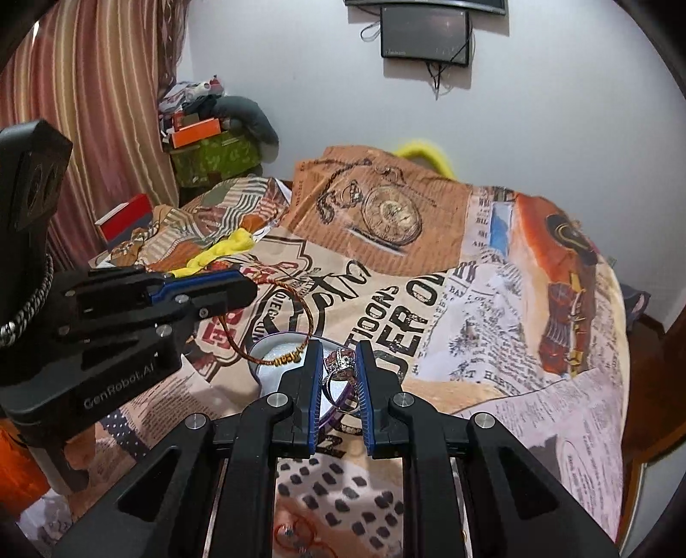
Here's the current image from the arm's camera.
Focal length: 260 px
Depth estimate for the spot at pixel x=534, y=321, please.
around 28.2 cm
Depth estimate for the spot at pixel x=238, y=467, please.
around 5.0 cm
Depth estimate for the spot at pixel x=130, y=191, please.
around 127.9 cm
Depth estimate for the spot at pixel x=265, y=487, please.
around 4.6 cm
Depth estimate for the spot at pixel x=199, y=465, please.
around 5.1 cm
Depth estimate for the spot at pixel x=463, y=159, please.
around 105.8 cm
